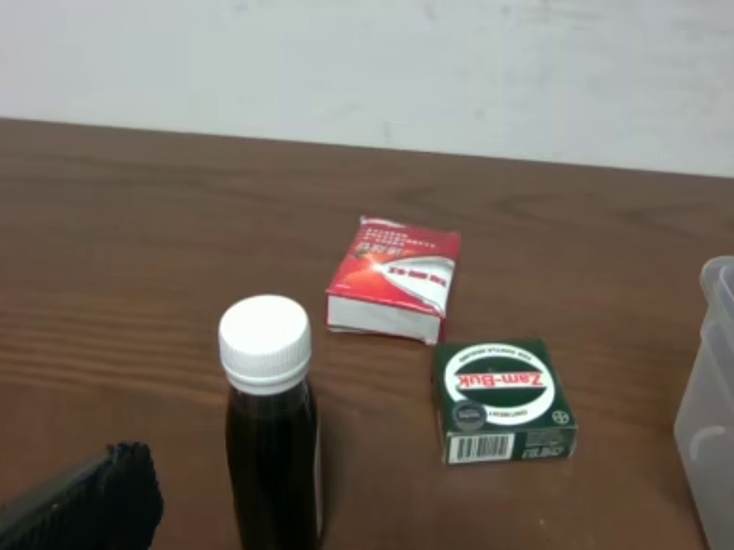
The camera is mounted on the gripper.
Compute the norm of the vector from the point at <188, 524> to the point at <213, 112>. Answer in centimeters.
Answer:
Somewhere around 44.7 cm.
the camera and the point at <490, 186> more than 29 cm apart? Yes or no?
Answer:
yes
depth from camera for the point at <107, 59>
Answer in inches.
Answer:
I'd say 24.1 in.
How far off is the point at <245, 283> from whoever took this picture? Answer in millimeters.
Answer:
Roughly 422 mm from the viewpoint.
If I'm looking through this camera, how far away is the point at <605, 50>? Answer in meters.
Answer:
I'd say 0.528 m.
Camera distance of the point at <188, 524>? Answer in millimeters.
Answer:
274 mm, roughly.
